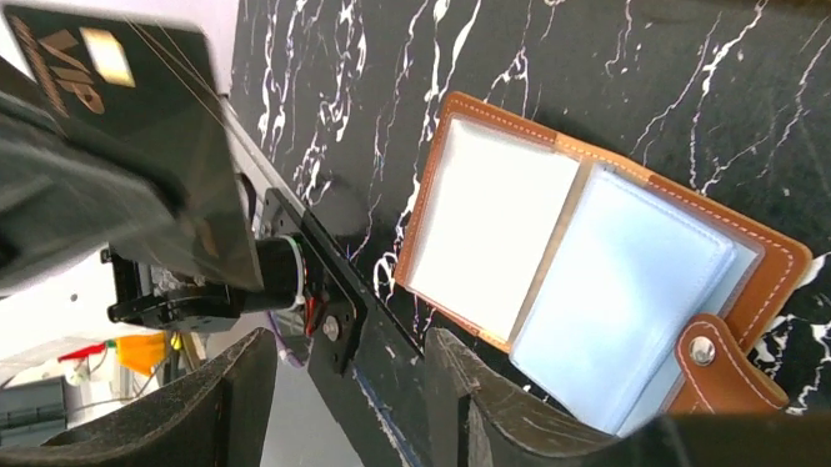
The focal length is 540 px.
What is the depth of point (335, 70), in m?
0.40
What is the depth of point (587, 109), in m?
0.22
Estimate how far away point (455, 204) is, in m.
0.24
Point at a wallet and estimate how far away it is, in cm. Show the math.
Location: (596, 269)
Edges: (412, 215), (750, 348)
Size in pixels = √((750 - 412)² + (348 - 215)²) = 363 px
Real size ≈ 14.6 cm
Distance = focal length · real size / size in pixels = 540 · 14.6 / 363 = 21.7 cm
